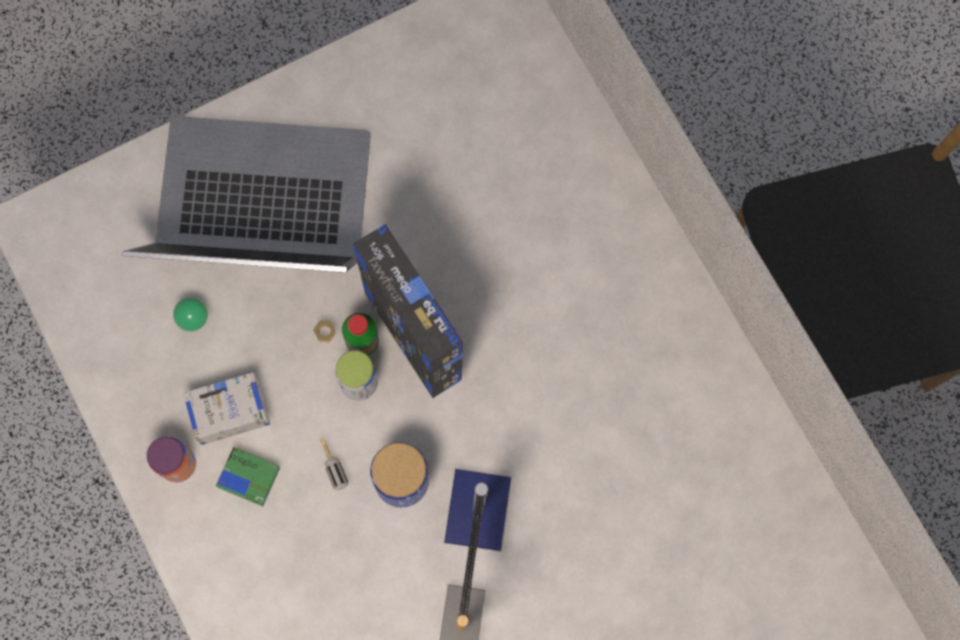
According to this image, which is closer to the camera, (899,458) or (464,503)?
(464,503)

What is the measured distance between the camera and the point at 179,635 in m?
2.97

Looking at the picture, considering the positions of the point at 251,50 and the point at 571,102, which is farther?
the point at 251,50

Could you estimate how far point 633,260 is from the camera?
94.09 inches

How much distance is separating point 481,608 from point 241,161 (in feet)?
2.76

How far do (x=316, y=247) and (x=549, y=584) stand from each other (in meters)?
0.67

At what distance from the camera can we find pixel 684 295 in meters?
2.38

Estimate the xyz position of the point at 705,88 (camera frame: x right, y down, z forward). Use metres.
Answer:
(0.519, -0.533, 3.281)

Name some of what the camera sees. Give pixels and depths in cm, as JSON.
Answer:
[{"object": "bottle", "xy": [360, 333], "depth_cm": 223.7}, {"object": "laptop", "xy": [261, 194], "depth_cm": 239.1}]

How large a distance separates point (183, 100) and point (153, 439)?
1.18 metres

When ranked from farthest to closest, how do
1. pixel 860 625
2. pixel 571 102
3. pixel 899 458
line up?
1. pixel 899 458
2. pixel 571 102
3. pixel 860 625

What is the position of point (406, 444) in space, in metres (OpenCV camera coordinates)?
(-0.112, 0.189, 2.170)

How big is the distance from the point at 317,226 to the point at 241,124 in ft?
0.74

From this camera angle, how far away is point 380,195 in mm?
2408

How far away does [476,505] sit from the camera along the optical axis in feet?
6.67

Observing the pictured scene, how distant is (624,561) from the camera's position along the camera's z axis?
89.52 inches

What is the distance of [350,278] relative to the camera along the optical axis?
2373 millimetres

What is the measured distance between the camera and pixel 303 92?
244.8 centimetres
